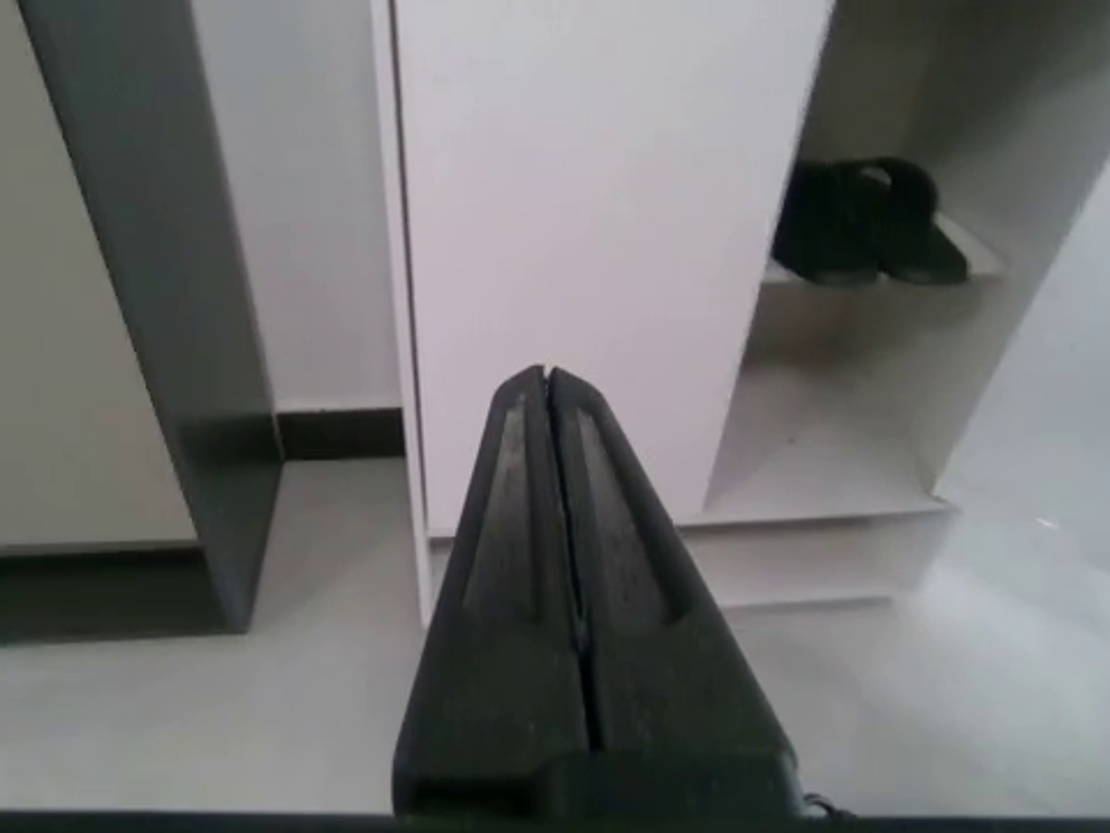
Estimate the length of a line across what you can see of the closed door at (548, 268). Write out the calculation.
Physical size ≈ 22.3 cm
Edges: (410, 268), (764, 268)
Size in pixels = 764 − 410 = 354 px
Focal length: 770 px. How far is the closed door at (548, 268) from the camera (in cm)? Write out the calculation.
Depth = focal length × physical size ÷ size in pixels = 770 × 22.3 ÷ 354 = 48.5 cm
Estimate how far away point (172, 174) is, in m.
0.538
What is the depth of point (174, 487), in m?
0.562
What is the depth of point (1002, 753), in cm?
62.5
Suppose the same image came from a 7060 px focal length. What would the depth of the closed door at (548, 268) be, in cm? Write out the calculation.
Depth = focal length × physical size ÷ size in pixels = 7060 × 22.3 ÷ 354 = 444.7 cm
